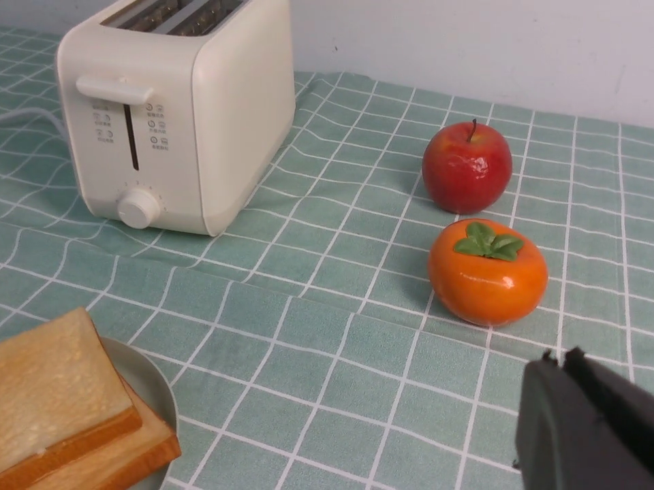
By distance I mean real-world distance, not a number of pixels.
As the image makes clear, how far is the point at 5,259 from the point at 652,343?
0.509 m

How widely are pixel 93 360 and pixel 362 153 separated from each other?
0.390 m

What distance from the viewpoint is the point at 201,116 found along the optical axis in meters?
0.450

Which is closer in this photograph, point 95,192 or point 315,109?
point 95,192

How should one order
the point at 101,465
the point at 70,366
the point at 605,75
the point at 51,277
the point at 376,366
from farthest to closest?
the point at 605,75 > the point at 51,277 > the point at 376,366 > the point at 70,366 > the point at 101,465

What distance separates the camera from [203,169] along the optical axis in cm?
47.3

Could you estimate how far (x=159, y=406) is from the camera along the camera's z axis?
38.4 cm

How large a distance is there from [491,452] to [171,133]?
1.019 ft

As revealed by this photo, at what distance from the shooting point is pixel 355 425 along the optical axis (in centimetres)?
38.7

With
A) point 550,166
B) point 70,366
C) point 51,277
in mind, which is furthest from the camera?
point 550,166

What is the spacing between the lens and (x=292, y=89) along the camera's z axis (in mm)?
638

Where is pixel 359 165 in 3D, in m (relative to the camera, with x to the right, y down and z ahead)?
(0.034, -0.084, 0.652)

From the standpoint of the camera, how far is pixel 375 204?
0.592 metres

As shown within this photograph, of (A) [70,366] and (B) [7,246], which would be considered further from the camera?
(B) [7,246]

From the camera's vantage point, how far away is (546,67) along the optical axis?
0.743 meters

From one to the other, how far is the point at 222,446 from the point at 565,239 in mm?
354

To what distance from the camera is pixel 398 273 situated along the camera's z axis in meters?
0.511

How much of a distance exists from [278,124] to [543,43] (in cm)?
34.5

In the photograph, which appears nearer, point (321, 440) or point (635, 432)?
point (635, 432)

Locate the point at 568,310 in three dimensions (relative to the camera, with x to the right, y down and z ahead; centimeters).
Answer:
(18.6, 5.1, 48.1)

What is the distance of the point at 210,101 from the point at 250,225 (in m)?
0.140

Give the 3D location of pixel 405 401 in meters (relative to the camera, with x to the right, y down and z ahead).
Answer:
(0.051, 0.102, 0.402)

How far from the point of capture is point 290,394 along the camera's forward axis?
40.7 cm
